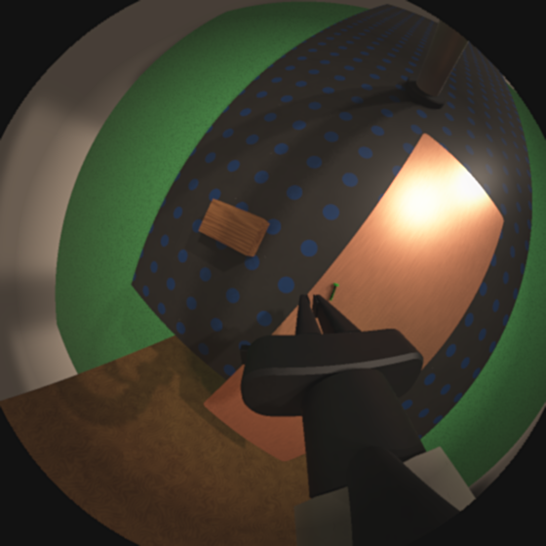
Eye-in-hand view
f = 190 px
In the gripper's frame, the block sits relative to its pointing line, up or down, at 6.8 cm up.
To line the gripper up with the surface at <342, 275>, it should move 5.3 cm to the right and 0.9 cm up.
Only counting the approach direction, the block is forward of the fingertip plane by 8.0 cm.
